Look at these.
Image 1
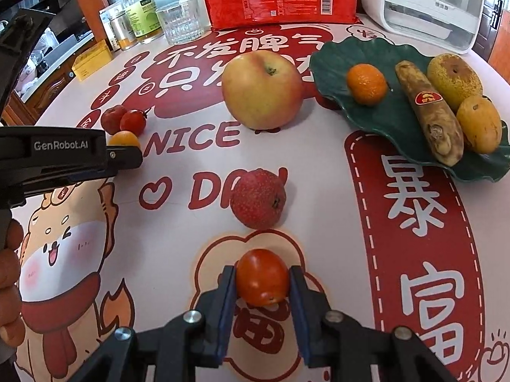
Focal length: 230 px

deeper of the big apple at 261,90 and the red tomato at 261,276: the big apple
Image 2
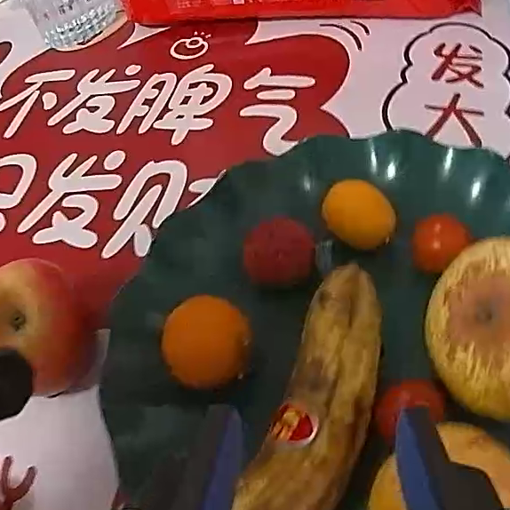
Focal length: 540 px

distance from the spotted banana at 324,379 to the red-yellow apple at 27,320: 13.6 cm
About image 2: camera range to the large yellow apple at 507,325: 18.7 cm
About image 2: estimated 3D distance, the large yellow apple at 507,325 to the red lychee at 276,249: 11.1 cm
